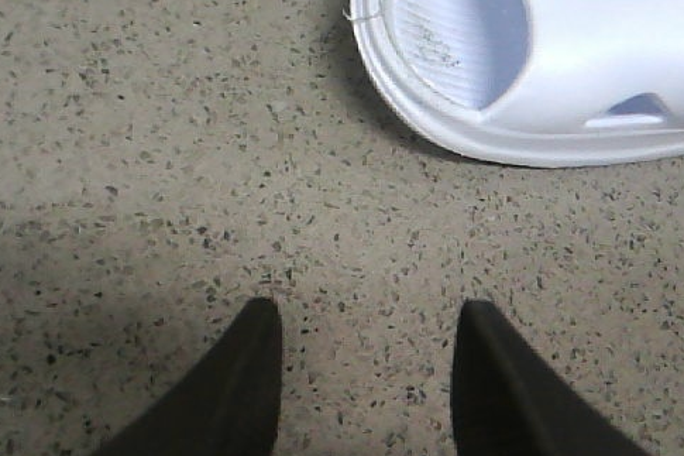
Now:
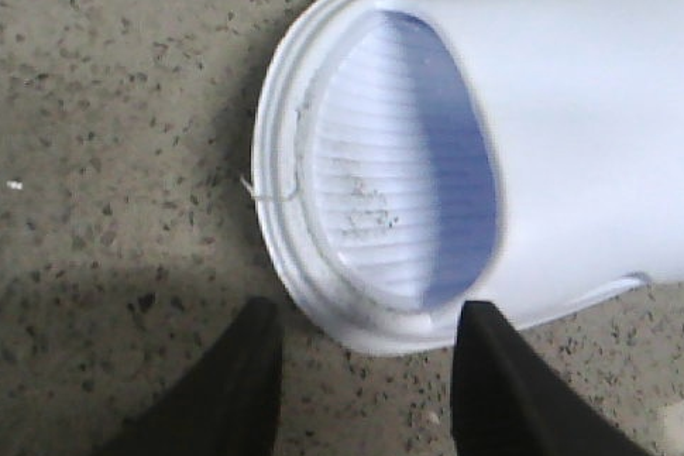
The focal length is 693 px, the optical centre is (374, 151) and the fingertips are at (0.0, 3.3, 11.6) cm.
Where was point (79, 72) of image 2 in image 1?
out of view
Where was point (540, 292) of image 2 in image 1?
[565, 94]
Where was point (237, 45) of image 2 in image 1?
out of view
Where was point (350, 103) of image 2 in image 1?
out of view
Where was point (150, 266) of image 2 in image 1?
[282, 84]
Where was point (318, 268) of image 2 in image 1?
[394, 60]
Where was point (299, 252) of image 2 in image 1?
[381, 49]
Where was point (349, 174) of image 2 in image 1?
[420, 24]
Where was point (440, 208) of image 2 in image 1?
[492, 57]
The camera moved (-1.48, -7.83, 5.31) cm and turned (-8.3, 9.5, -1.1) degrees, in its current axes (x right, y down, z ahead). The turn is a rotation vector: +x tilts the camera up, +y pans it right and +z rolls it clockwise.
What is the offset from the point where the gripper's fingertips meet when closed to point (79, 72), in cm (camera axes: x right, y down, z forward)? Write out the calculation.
In image 1: out of view, so can't triangulate
Depth ≈ 15.9 cm
Right of the camera = (x − centre x) × depth / focal length = (79 − 374) × 15.9 / 693 = -6.8 cm
Down from the camera = (y − centre y) × depth / focal length = (72 − 151) × 15.9 / 693 = -1.8 cm
From the fingertips = (right, down, depth) − fingertips = (-6.8, -1.8, 15.9) − (0.0, 3.3, 11.6) = (-6.8, -5.1, 4.3) cm
Would the fingertips close on that exact spot? no
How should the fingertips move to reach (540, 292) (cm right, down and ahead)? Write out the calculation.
In image 1: (565, 94)
Lens distortion: small
Without the rotation = (565, 94) rotated by (8.3, -9.5, 1.1) degrees = (450, -3)
Parallax in y = -3 − 292 = -295 px
Pixels from centre = -3 − 151 = -154 px
Depth = (focal length × move down − pixels from centre × move ahead) / parallax = (693 × (-7.83) − (-154) × 5.31) / (-295) = (-5426.19 − (-817.74)) / (-295) = -4608.45 / (-295) = 15.6 cm
Right of the camera = (x − centre x) × depth / focal length = (540 − 374) × 15.6 / 693 = 3.7 cm
Down from the camera = (y − centre y) × depth / focal length = (292 − 151) × 15.6 / 693 = 3.2 cm
From the fingertips = (right, down, depth) − fingertips = (3.7, 3.2, 15.6) − (0.0, 3.3, 11.6) = (3.7, -0.1, 4.0) cm
Would the fingertips close on that exact spot? no
